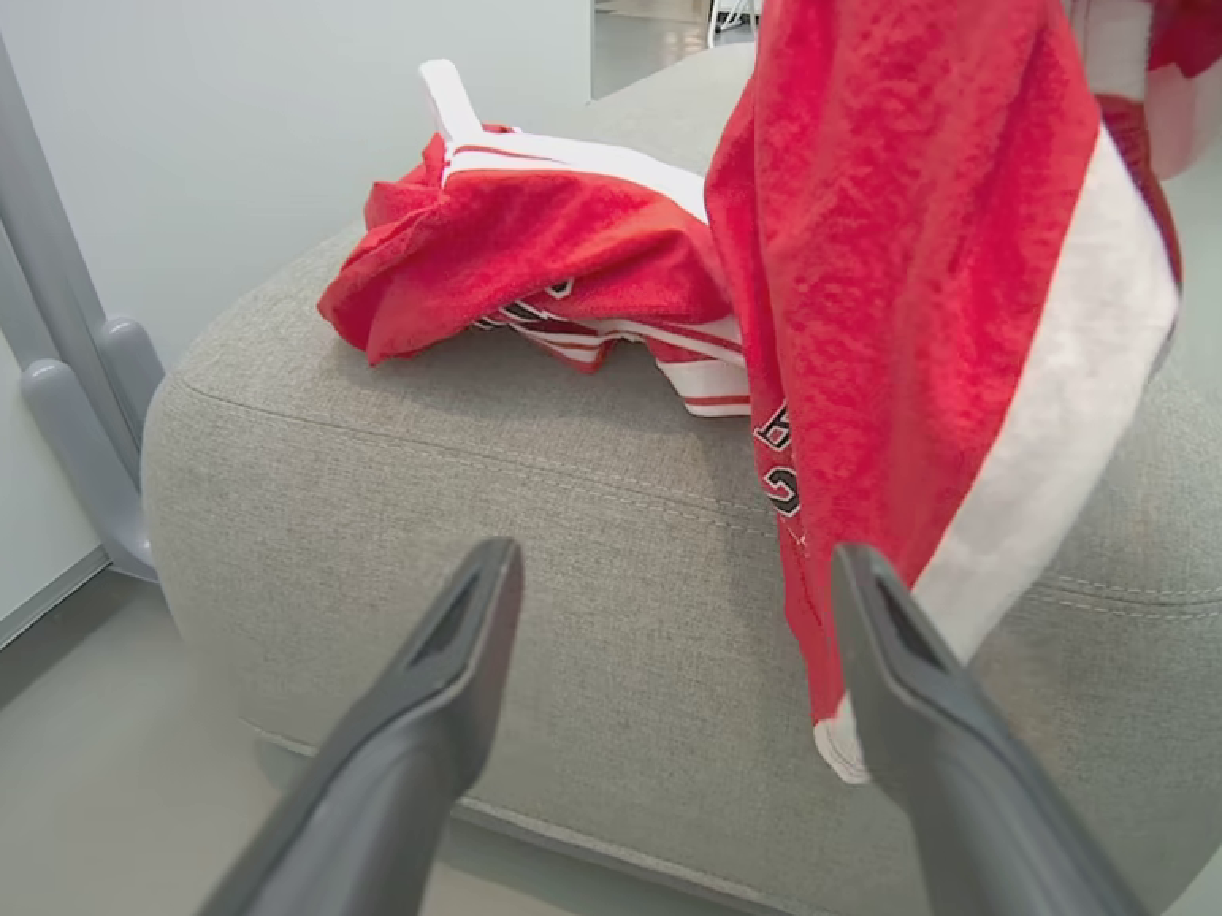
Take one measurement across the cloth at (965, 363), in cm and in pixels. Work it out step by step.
Physical span ≈ 11.5 cm
Edges: (725, 275), (1127, 423)
Span in the image = √((1127 - 725)² + (423 - 275)²) = 428 px
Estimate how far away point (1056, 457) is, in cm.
17.0
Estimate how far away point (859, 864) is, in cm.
34.3
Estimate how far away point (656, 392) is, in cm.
32.6
